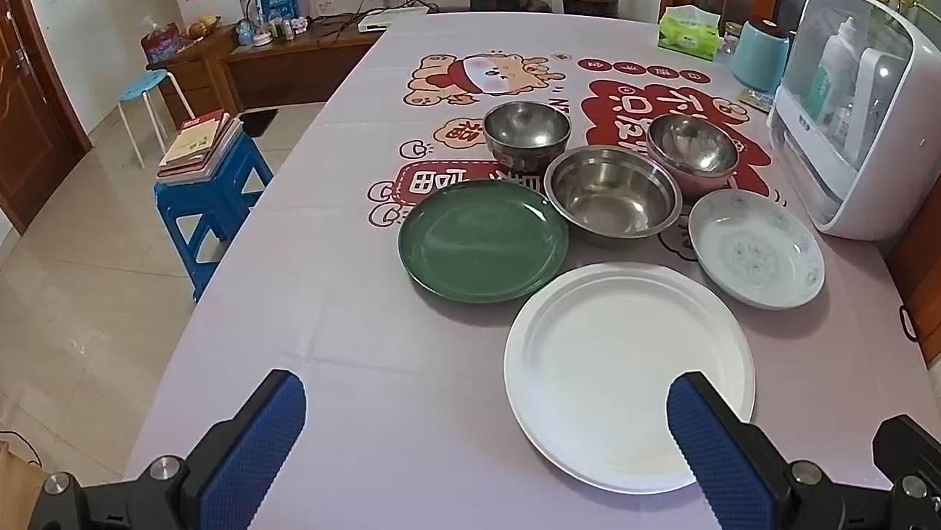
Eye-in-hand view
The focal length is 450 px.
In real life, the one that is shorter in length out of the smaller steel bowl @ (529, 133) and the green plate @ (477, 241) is the smaller steel bowl.
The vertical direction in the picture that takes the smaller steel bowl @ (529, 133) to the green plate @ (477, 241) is down.
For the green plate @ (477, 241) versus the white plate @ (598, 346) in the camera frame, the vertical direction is up.
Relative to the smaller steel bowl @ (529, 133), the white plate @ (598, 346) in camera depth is closer.
